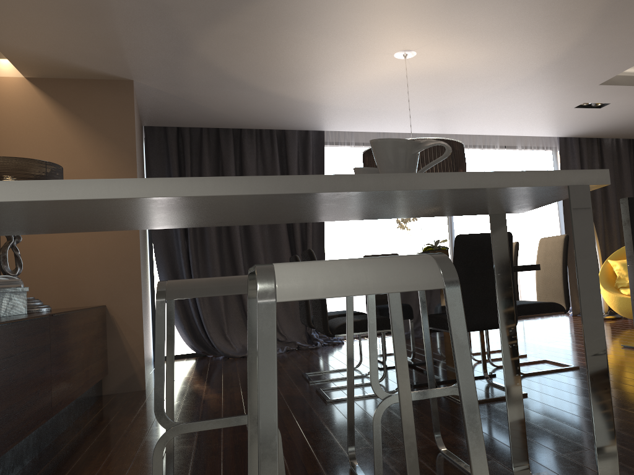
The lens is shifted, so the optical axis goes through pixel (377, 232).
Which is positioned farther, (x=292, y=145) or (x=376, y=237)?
(x=376, y=237)

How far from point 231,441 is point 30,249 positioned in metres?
2.57

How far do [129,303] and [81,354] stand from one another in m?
0.86

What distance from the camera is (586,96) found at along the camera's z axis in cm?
580

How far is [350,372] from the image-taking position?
226 centimetres

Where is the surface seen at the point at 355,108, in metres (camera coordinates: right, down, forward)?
(-0.23, -1.28, 5.65)

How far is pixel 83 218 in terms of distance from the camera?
52.7 inches

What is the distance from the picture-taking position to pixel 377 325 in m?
3.50

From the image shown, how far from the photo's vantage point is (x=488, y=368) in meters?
4.11

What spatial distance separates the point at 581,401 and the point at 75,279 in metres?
3.70

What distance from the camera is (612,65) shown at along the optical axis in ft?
16.2

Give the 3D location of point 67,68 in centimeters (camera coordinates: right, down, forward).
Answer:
(-235, -125, 414)

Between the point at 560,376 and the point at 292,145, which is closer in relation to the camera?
the point at 560,376

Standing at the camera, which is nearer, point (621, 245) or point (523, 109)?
point (523, 109)

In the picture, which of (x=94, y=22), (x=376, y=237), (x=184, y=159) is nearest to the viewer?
(x=94, y=22)

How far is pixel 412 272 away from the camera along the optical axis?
93 cm

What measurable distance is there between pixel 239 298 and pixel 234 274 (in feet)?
0.90

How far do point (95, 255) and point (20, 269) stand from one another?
0.82m

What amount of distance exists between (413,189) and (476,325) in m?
2.04

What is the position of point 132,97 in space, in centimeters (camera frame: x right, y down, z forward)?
(-200, -110, 445)

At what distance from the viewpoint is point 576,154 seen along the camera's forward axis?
308 inches

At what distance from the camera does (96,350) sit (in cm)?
386

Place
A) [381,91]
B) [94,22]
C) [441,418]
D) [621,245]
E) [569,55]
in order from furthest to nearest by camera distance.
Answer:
[621,245], [381,91], [569,55], [94,22], [441,418]
